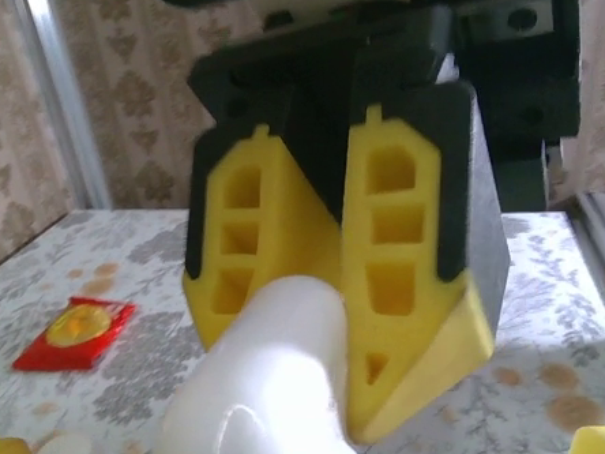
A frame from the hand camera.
**Question:** What's the distance to the spot at pixel (x=172, y=304) from the camera position, in m?
**Answer:** 0.560 m

**Question:** Give the 3D distance separating the spot at pixel (x=23, y=11) and the spot at pixel (x=473, y=153). [m]
**Answer:** 0.808 m

**Question:** What distance is the spot at pixel (x=312, y=439) from the camera at, in m?
**Answer:** 0.077 m

**Question:** Is the spot at pixel (x=153, y=368) or the spot at pixel (x=330, y=160) the nearer one?
**Answer:** The spot at pixel (x=330, y=160)

